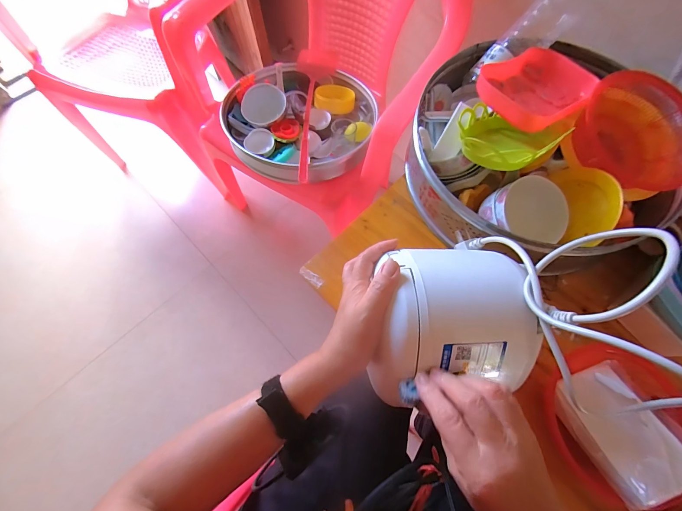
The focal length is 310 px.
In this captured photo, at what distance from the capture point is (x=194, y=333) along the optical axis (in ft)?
3.290

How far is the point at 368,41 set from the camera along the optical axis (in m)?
0.767

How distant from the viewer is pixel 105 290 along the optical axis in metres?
1.096

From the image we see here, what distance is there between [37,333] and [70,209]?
1.519 feet

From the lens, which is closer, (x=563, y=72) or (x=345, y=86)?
(x=563, y=72)

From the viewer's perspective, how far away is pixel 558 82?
475mm

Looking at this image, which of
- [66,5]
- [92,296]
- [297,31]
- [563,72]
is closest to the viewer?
[563,72]

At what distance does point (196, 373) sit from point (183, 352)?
0.081 meters

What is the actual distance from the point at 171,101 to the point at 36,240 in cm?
87.2

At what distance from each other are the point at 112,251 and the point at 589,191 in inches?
53.20

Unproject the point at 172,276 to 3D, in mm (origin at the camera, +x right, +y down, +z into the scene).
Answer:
(-593, 74, 1084)

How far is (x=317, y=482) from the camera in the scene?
15.76 inches

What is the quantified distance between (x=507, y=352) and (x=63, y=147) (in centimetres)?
169.4

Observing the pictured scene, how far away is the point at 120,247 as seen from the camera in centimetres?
109.8

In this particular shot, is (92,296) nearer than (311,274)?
No

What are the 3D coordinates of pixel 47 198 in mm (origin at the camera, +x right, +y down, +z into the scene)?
(-1150, -225, 1211)

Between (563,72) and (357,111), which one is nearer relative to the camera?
(563,72)

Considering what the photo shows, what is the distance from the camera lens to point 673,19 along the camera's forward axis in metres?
0.485

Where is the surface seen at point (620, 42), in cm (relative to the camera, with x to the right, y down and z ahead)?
(48.9, -37.2, 53.9)

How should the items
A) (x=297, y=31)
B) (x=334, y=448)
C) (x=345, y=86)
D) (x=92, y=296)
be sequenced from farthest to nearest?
1. (x=297, y=31)
2. (x=92, y=296)
3. (x=345, y=86)
4. (x=334, y=448)

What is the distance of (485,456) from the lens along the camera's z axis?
0.235 metres

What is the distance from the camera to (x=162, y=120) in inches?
33.71
